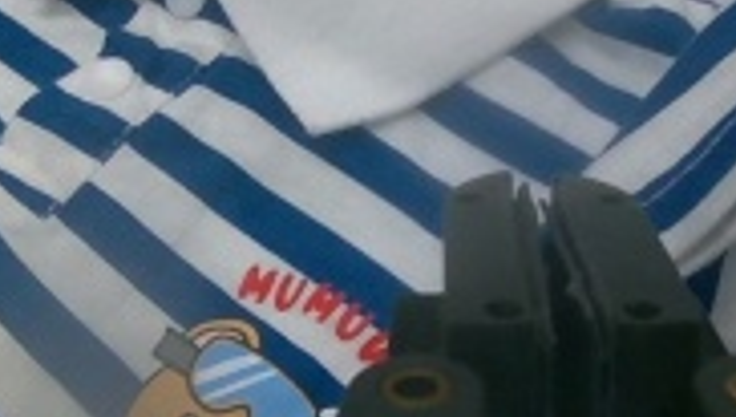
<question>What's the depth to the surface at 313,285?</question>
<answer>0.145 m.</answer>
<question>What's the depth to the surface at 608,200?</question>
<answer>0.091 m.</answer>
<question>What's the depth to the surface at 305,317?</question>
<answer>0.142 m.</answer>
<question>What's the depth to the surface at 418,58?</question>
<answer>0.160 m.</answer>
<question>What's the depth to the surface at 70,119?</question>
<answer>0.173 m.</answer>
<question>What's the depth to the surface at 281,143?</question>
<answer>0.162 m.</answer>
